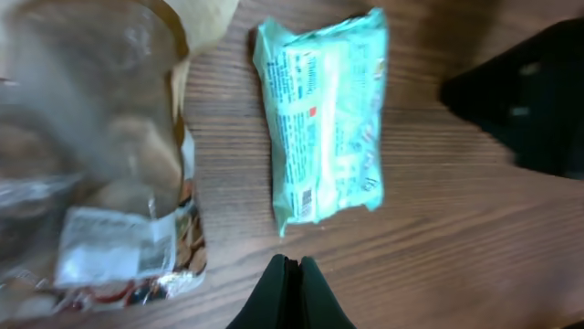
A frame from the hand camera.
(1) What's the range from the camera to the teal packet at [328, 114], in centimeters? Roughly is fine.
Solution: approximately 16 centimeters
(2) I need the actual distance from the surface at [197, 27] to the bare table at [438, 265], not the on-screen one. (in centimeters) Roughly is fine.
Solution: approximately 28 centimeters
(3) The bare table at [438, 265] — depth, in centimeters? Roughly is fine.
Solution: approximately 27 centimeters
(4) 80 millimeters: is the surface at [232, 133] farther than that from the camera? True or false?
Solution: true
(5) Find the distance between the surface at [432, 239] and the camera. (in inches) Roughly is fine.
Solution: approximately 10 inches
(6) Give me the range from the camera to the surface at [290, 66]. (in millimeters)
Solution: approximately 140 millimeters
